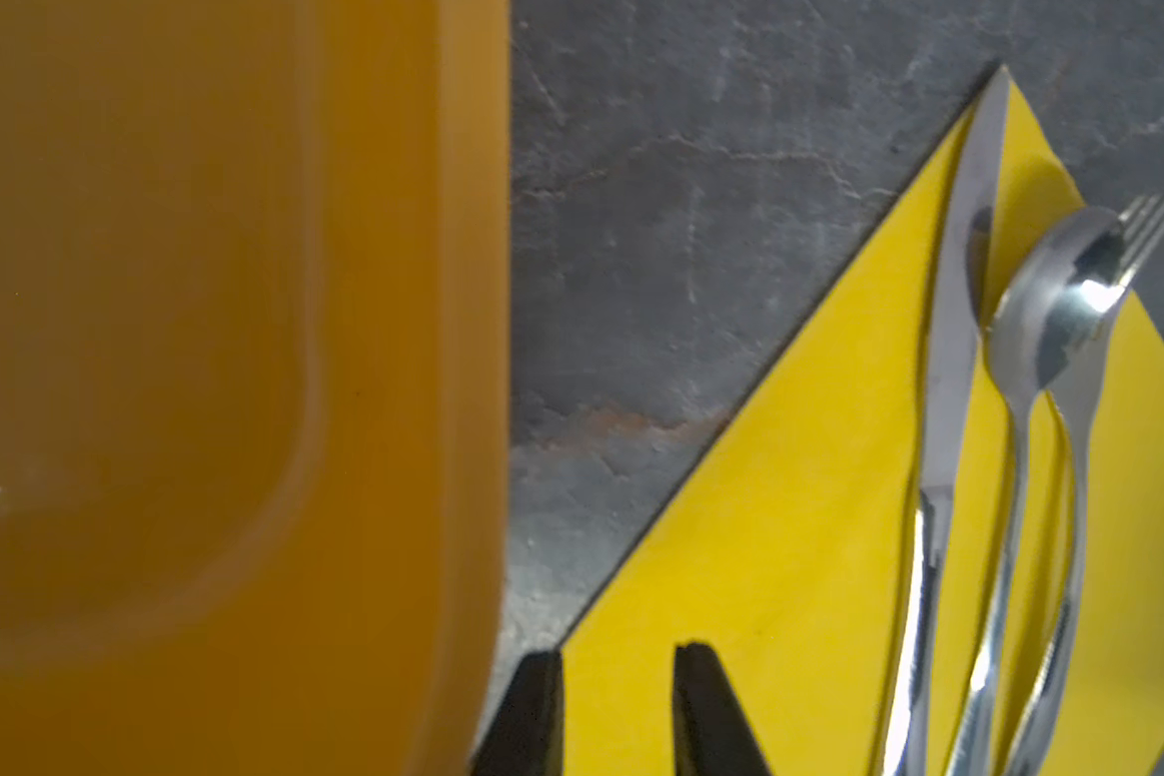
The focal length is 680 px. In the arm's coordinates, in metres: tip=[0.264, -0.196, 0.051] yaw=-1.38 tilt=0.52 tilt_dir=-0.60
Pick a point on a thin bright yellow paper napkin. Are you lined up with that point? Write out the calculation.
Thin bright yellow paper napkin: at (762, 569)
Spot straight below the gripper: (520, 565)
Gap right in the picture: about 0.055 m
Gap up in the picture: about -0.011 m
Picture right, in the arm's axes = (cos(yaw), sin(yaw)) = (cos(-1.38), sin(-1.38)) = (0.190, -0.982)
Picture up, in the arm's axes = (-sin(yaw), cos(yaw)) = (0.982, 0.190)
Move = gap right * picture right + gap up * picture up = 0.055 * (0.190, -0.982) + (-0.011) * (0.982, 0.190) = (0.000, -0.056) m
Goal = tip + move = (0.264, -0.196) + (0.000, -0.056) = (0.264, -0.252) m
Distance to move = sqrt(0.000^2 + (-0.056)^2) = 0.056 m
Lined up (within 0.02 m)? 0.056 >= 0.02, so no
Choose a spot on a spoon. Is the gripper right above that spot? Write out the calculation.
Spoon: at (1062, 297)
Spot straight below the gripper: (520, 565)
Gap right in the picture: about 0.120 m
Gap up in the picture: about 0.045 m
Picture right, in the arm's axes = (cos(yaw), sin(yaw)) = (cos(-1.38), sin(-1.38)) = (0.190, -0.982)
Picture up, in the arm's axes = (-sin(yaw), cos(yaw)) = (0.982, 0.190)
Move = gap right * picture right + gap up * picture up = 0.120 * (0.190, -0.982) + 0.045 * (0.982, 0.190) = (0.067, -0.109) m
Goal = tip + move = (0.264, -0.196) + (0.067, -0.109) = (0.331, -0.305) m
Distance to move = sqrt(0.067^2 + (-0.109)^2) = 0.128 m
Lined up (within 0.02 m)? 0.128 >= 0.02, so no
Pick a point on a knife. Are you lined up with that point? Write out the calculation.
Knife: at (975, 180)
Spot straight below the gripper: (520, 565)
Gap right in the picture: about 0.108 m
Gap up in the picture: about 0.071 m
Picture right, in the arm's axes = (cos(yaw), sin(yaw)) = (cos(-1.38), sin(-1.38)) = (0.190, -0.982)
Picture up, in the arm's axes = (-sin(yaw), cos(yaw)) = (0.982, 0.190)
Move = gap right * picture right + gap up * picture up = 0.108 * (0.190, -0.982) + 0.071 * (0.982, 0.190) = (0.090, -0.093) m
Goal = tip + move = (0.264, -0.196) + (0.090, -0.093) = (0.354, -0.289) m
Distance to move = sqrt(0.090^2 + (-0.093)^2) = 0.129 m
Lined up (within 0.02 m)? 0.129 >= 0.02, so no
